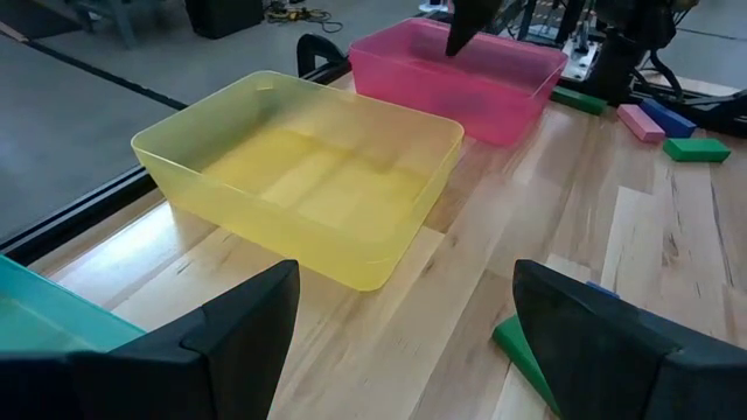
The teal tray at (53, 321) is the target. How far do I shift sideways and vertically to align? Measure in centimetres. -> left 24.1 / down 10.8
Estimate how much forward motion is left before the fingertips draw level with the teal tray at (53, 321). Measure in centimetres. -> 12.7
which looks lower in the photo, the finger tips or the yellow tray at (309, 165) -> the finger tips
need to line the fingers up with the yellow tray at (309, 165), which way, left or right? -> left
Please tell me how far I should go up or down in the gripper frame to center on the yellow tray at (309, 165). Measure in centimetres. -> down 3.7
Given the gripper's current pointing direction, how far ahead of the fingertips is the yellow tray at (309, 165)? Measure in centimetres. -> 31.4
